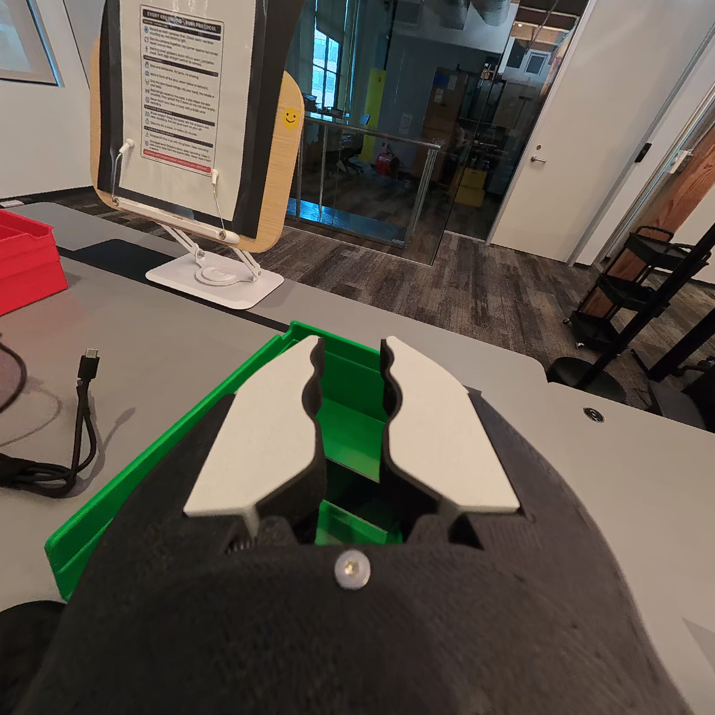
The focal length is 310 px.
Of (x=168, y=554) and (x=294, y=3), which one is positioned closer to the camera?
(x=168, y=554)

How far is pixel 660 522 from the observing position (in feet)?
1.342

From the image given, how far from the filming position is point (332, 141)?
2399mm

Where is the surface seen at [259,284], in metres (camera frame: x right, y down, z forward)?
(-0.202, -0.150, 0.625)

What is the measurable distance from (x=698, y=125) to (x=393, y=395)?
4649 mm

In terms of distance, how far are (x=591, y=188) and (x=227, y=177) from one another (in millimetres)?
4023

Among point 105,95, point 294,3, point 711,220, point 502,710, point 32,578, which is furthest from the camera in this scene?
point 711,220

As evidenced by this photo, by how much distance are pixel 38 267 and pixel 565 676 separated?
0.680 metres

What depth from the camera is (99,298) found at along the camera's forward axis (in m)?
0.508

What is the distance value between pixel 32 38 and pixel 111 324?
3.475 metres

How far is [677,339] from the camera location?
2498mm

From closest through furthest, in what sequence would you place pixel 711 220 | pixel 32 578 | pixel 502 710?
1. pixel 502 710
2. pixel 32 578
3. pixel 711 220

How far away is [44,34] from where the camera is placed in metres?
2.212

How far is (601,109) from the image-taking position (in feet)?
9.149

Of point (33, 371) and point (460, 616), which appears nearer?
point (460, 616)

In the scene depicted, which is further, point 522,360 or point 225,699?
point 522,360

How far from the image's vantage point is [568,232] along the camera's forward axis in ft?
11.193

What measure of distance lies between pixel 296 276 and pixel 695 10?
3704 mm

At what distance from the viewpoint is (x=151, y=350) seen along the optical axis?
0.444 metres

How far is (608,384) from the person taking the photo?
1693 mm

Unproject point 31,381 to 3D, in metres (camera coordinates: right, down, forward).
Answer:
(-0.396, 0.029, 0.369)

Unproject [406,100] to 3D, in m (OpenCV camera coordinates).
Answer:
(0.742, -3.890, 4.585)

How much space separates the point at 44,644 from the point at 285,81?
595mm
